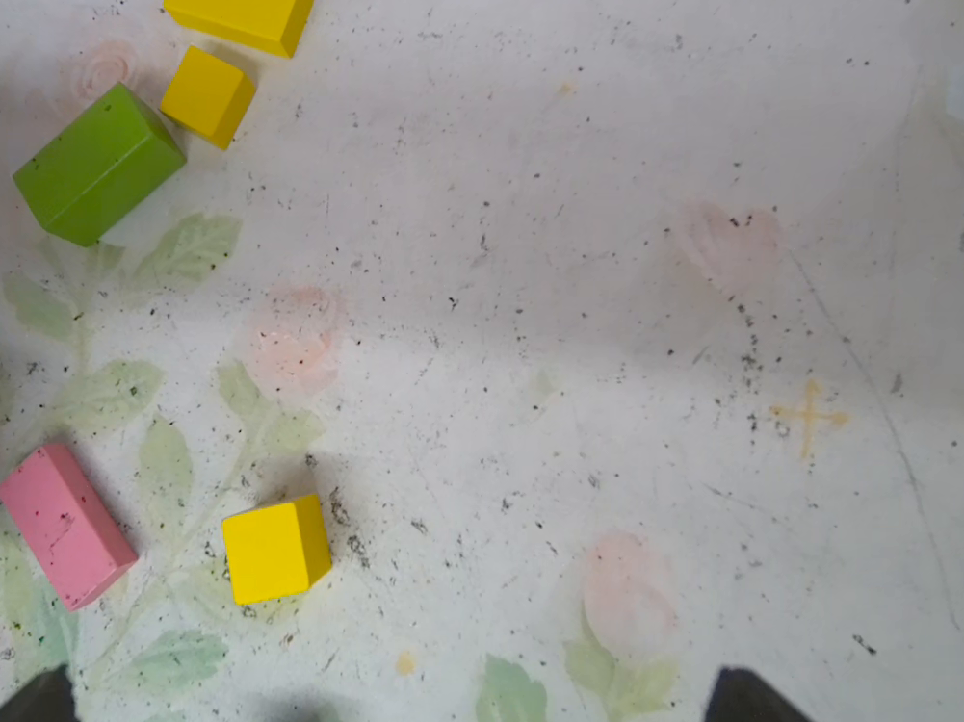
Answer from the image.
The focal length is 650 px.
The gap from the gripper tips to the green bar @ column 98, row 163 is around 24.2 cm.
